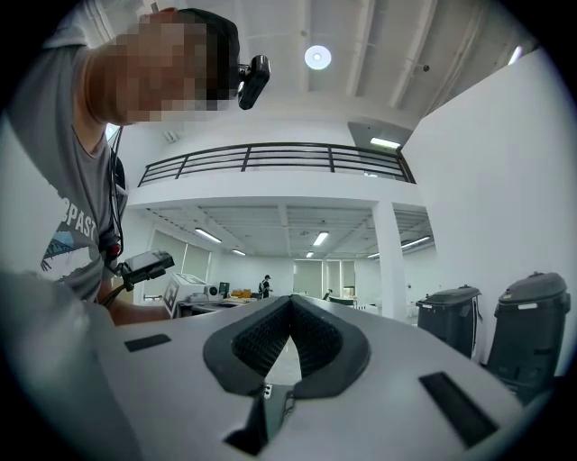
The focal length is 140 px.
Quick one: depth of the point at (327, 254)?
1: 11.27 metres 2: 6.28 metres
2
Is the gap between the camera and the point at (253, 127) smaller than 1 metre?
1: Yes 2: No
2
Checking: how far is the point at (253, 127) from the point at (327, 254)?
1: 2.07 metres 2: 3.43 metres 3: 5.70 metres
3
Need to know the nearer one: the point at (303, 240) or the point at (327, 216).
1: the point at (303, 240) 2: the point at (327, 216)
2
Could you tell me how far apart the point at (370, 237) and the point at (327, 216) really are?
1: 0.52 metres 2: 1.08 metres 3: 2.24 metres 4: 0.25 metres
3
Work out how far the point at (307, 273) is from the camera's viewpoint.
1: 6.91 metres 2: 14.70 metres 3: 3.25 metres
1
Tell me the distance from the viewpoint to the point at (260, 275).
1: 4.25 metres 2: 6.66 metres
2
